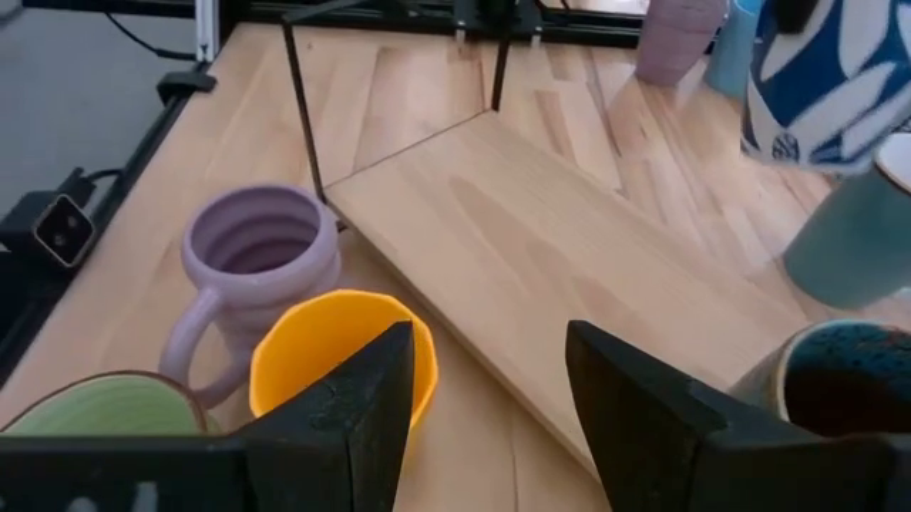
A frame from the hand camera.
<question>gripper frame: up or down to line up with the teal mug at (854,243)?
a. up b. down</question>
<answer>b</answer>
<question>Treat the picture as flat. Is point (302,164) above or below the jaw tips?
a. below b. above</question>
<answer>b</answer>
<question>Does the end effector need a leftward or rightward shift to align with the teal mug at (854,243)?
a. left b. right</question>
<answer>b</answer>
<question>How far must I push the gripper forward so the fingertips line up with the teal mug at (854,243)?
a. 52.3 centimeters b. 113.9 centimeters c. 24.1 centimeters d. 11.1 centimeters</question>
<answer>c</answer>
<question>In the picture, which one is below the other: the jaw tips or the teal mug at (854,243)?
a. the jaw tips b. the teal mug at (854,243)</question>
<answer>a</answer>
